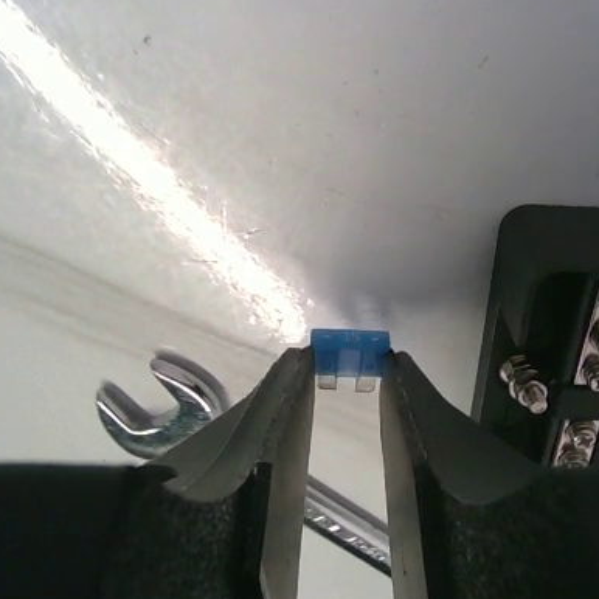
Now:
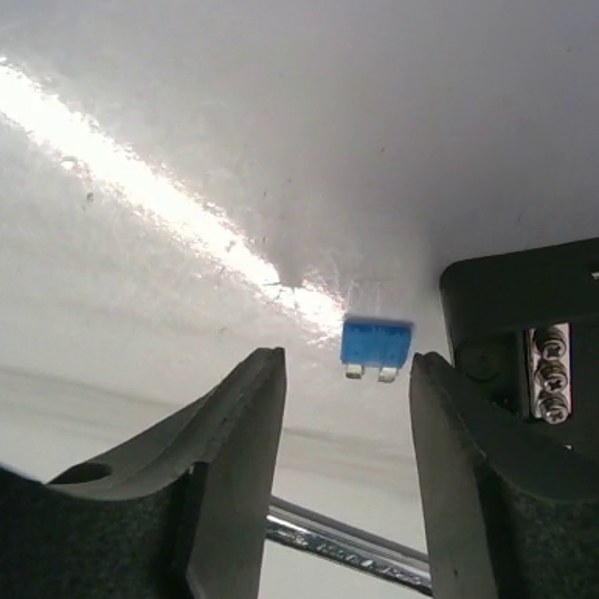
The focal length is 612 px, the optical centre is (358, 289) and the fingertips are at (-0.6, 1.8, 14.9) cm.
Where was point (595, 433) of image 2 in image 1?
out of view
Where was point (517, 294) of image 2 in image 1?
[595, 241]
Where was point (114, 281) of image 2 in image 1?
[144, 150]
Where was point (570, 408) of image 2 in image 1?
out of view
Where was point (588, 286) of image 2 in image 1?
out of view
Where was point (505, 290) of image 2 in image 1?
[581, 236]
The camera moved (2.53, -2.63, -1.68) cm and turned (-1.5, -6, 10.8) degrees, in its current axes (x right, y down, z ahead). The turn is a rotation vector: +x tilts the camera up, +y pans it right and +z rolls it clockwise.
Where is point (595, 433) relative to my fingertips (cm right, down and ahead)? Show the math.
Same point in image 1: out of view, so can't triangulate
Depth by eye ≈ 16.4 cm
Right of the camera = (x - centre x) · depth / focal length = (595 - 358) · 16.4 / 612 = 6.4 cm
Down from the camera = (y - centre y) · depth / focal length = (433 - 289) · 16.4 / 612 = 3.9 cm
From the fingertips = (right, down, depth) - fingertips = (6.4, 3.9, 16.4) - (-0.6, 1.8, 14.9) = (7.0, 2.1, 1.5) cm
Would closing now pinch that exact spot? no
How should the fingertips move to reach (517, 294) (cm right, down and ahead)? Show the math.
Same point in image 1: (595, 241)
Lens distortion: small
Corrected for the turn = (595, 241) rotated by (1.5, 6, -10.8) degrees = (657, 170)
Shift in x = 657 - 517 = 140 px
Pixels from centre = 657 - 358 = 299 px
Depth = (focal length · move right - pixels from centre · move ahead) / shift = (612 · 2.53 - 299 · (-1.68)) / 140 = (1548.36 - (-502.32)) / 140 = 2050.68 / 140 = 14.6 cm
Right of the camera = (x - centre x) · depth / focal length = (517 - 358) · 14.6 / 612 = 3.8 cm
Down from the camera = (y - centre y) · depth / focal length = (294 - 289) · 14.6 / 612 = 0.1 cm
From the fingertips = (right, down, depth) - fingertips = (3.8, 0.1, 14.6) - (-0.6, 1.8, 14.9) = (4.4, -1.7, -0.3) cm
Would closing now pinch that exact spot? maybe
